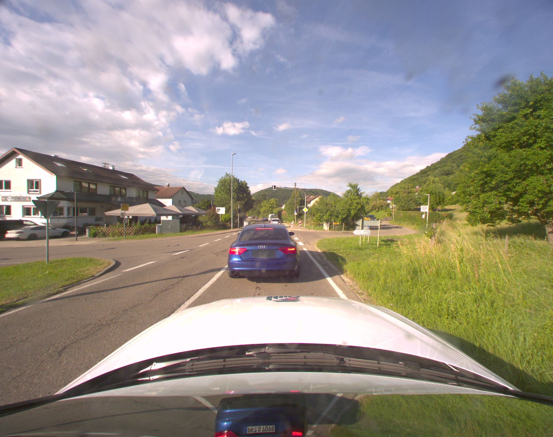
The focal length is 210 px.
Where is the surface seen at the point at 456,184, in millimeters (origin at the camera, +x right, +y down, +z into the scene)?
(10979, -1993, 12900)

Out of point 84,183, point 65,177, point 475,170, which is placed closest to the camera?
point 475,170

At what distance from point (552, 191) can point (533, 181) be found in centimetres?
164

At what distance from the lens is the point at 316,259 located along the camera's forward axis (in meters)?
7.69

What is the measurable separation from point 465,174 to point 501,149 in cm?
260

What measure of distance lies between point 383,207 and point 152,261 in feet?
205

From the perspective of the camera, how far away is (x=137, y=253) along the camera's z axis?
10756 mm

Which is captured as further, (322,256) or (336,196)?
(336,196)

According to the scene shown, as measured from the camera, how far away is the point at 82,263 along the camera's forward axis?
777 cm

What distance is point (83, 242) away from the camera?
60.9ft

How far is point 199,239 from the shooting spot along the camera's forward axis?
1698 centimetres

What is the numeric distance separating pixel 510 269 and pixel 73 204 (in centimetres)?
3828

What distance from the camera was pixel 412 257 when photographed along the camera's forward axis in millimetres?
5715

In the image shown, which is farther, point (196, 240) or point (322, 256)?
point (196, 240)

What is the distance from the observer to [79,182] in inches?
1116

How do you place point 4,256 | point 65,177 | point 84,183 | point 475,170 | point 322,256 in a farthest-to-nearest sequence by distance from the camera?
point 84,183 → point 65,177 → point 4,256 → point 475,170 → point 322,256

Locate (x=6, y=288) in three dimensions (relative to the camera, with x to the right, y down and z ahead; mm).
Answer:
(-7531, 1935, 5687)

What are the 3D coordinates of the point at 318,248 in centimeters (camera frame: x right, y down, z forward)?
(179, 143, 966)

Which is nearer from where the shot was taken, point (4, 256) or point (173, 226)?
point (4, 256)

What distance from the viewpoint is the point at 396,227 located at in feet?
109

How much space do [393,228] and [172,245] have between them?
3070 cm

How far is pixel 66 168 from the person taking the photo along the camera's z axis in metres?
27.3

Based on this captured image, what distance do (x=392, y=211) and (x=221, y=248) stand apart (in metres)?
54.2
